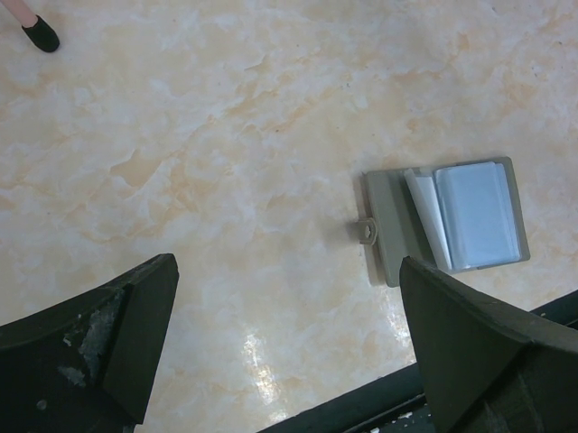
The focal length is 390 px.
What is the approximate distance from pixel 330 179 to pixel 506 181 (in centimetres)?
17.3

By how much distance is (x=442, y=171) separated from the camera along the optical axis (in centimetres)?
37.0

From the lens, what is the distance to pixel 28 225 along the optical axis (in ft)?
1.030

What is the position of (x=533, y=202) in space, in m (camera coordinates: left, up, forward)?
(-0.247, 0.014, 0.393)

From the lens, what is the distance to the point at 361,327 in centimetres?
34.8

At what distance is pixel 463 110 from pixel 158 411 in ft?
1.298

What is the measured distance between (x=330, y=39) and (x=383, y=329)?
0.920ft

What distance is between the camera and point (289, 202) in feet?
1.155

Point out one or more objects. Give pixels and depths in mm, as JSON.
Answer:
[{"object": "light blue inner panel", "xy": [479, 215], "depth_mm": 368}]

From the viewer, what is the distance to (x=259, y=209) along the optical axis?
0.347m

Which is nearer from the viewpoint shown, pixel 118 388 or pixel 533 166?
pixel 118 388

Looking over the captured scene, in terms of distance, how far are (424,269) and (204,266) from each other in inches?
9.41

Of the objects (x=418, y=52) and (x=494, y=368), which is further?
(x=418, y=52)

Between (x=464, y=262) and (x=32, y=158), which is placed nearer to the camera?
(x=32, y=158)

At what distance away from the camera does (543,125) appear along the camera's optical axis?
0.407 metres

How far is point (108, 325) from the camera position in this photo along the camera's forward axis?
0.094 meters

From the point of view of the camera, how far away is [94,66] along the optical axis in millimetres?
340

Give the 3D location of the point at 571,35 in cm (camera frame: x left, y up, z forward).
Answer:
(-31.2, 20.0, 42.9)
